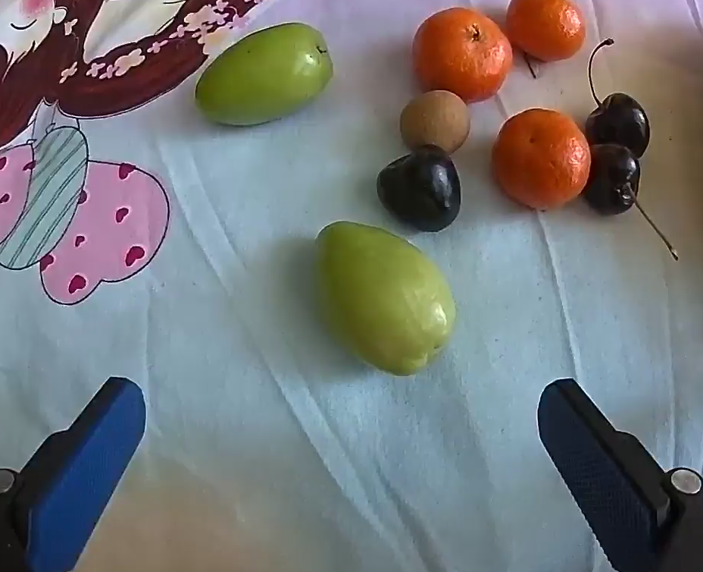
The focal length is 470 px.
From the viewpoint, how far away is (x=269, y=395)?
153 mm

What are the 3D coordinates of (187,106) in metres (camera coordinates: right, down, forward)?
(-0.071, -0.077, 0.182)

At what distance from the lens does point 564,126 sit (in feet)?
0.476

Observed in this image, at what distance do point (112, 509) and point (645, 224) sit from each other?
235 mm

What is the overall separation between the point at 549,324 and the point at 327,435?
0.280 feet

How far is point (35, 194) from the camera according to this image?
0.176 m

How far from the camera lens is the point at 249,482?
146 mm

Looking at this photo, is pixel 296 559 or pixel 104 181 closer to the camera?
pixel 296 559

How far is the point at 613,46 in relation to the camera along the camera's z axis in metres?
0.180

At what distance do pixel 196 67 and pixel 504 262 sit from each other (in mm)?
158

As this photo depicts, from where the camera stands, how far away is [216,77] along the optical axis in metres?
0.159

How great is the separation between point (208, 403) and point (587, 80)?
20.9cm

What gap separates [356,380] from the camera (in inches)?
6.02

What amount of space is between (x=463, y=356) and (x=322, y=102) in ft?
0.372

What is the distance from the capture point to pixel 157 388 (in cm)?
15.5

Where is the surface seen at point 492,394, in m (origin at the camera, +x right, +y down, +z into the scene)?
(0.047, 0.037, 0.149)

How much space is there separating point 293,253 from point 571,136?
10.8 centimetres

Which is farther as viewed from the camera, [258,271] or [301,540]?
[258,271]

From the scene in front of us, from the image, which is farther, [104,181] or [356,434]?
[104,181]

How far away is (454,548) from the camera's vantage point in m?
0.137

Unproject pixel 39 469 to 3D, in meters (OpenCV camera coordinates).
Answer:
(-0.057, 0.036, 0.067)
